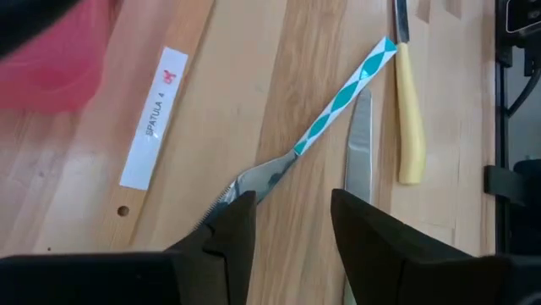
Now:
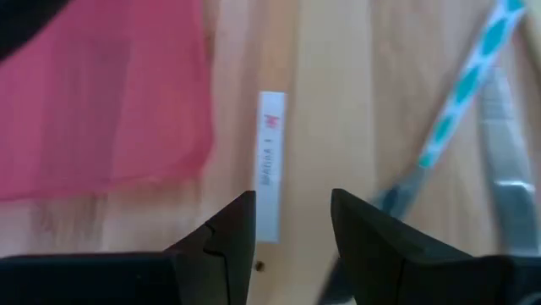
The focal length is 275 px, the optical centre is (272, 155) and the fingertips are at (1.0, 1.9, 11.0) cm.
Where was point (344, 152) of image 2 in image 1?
[233, 124]
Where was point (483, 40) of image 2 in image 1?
[366, 64]
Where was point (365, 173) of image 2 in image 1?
[248, 147]
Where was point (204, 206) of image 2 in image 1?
[76, 143]
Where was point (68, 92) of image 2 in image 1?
out of view
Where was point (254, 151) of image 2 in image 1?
[145, 101]
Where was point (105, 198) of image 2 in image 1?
out of view
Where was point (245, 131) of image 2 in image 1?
[141, 82]
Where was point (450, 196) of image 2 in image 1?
[312, 181]
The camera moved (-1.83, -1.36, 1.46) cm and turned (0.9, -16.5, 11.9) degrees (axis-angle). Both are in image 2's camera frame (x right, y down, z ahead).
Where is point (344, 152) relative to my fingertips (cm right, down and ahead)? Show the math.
Match in image 1: (233, 124)
Lens distortion: small
Corrected for the turn = (233, 124) rotated by (-0.9, 16.5, -11.9) degrees = (307, 129)
Shift in x = 307 - 344 = -37 px
Pixels from centre = 307 - 272 = 35 px
Depth = (focal length * move right - pixels from centre * move ahead) / shift = (275 * (-1.83) - 35 * 1.46) / (-37) = (-503.25 - 51.1) / (-37) = -554.35 / (-37) = 15.0 cm
Right of the camera = (x - centre x) * depth / focal length = (344 - 272) * 15.0 / 275 = 3.9 cm
Down from the camera = (y - centre y) * depth / focal length = (152 - 155) * 15.0 / 275 = -0.2 cm
Offset = (right, down, depth) - fingertips = (3.9, -0.2, 15.0) - (1.0, 1.9, 11.0) = (2.9, -2.1, 4.0) cm
Between the fingers? no
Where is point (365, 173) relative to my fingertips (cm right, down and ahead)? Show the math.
Match in image 1: (248, 147)
Lens distortion: small
Corrected for the turn = (248, 147) rotated by (-0.9, 16.5, -11.9) degrees = (327, 148)
Shift in x = 327 - 365 = -38 px
Pixels from centre = 327 - 272 = 55 px
Depth = (focal length * move right - pixels from centre * move ahead) / shift = (275 * (-1.83) - 55 * 1.46) / (-38) = (-503.25 - 80.3) / (-38) = -583.55 / (-38) = 15.4 cm
Right of the camera = (x - centre x) * depth / focal length = (365 - 272) * 15.4 / 275 = 5.2 cm
Down from the camera = (y - centre y) * depth / focal length = (173 - 155) * 15.4 / 275 = 1.0 cm
Offset = (right, down, depth) - fingertips = (5.2, 1.0, 15.4) - (1.0, 1.9, 11.0) = (4.2, -0.9, 4.4) cm
Between the fingers? no
